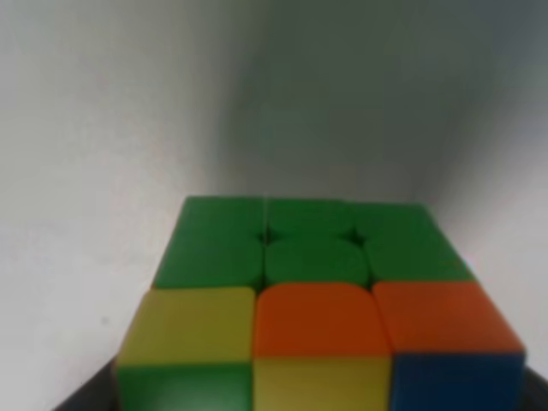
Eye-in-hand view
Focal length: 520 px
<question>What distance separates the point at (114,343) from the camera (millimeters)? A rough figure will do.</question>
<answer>159</answer>
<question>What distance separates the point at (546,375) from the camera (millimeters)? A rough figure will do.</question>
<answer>163</answer>
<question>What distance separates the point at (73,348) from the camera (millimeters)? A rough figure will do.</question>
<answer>161</answer>
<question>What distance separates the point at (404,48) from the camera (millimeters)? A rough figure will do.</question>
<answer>121</answer>
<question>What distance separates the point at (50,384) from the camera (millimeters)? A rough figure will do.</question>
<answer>167</answer>
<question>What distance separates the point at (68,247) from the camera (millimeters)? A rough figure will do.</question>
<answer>145</answer>
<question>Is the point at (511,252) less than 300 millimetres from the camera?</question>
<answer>yes</answer>
